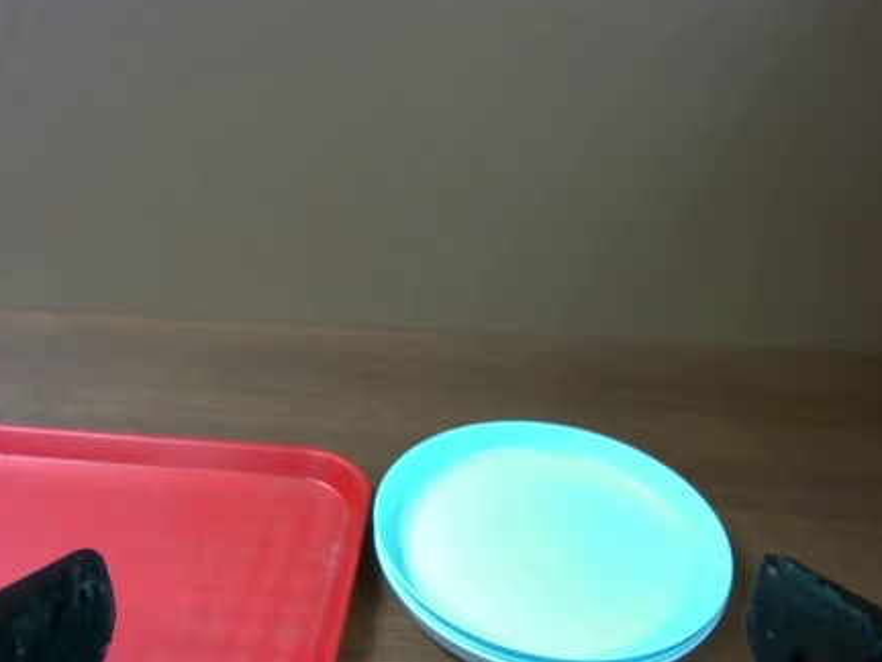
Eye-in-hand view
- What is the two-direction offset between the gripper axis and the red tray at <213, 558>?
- left 4.6 inches and down 7.1 inches
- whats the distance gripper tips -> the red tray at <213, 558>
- 11.6 inches
